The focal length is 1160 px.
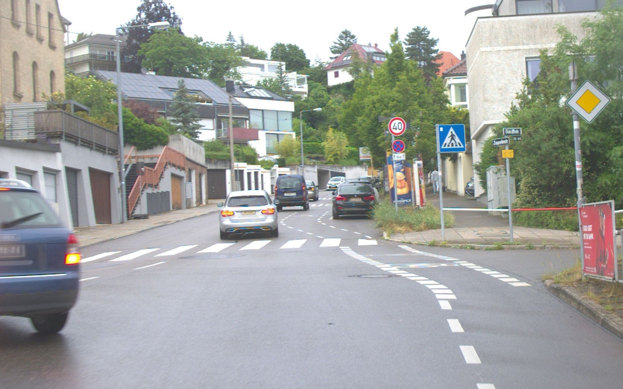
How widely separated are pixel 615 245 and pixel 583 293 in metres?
0.97

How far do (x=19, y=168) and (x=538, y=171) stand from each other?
16170 mm

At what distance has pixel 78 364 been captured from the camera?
371 inches

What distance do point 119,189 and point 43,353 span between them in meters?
41.8

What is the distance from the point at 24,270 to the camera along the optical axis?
9.60 metres

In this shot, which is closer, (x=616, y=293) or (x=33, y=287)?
(x=33, y=287)

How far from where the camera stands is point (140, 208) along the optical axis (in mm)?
53576

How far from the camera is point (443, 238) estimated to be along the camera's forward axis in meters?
30.7

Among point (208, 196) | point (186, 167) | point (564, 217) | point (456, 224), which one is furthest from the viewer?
point (208, 196)

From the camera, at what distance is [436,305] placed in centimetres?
1406

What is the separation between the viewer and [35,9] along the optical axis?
56242 mm

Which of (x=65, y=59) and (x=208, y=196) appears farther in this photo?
(x=208, y=196)

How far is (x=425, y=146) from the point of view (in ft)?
129

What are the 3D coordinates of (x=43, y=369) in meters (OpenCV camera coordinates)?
(-2.08, 1.35, 9.02)

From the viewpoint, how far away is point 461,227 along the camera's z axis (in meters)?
35.2

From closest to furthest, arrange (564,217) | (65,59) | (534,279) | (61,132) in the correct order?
1. (534,279)
2. (564,217)
3. (61,132)
4. (65,59)

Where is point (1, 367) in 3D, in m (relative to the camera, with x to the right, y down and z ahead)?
(-2.44, 1.35, 9.15)

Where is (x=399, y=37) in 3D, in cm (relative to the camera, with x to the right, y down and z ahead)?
(419, -744, 5530)

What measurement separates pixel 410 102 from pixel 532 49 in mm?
7929

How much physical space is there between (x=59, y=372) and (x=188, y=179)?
59648mm

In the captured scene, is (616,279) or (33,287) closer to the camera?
(33,287)

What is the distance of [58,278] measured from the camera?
9.76 meters

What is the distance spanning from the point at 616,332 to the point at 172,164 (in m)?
51.5
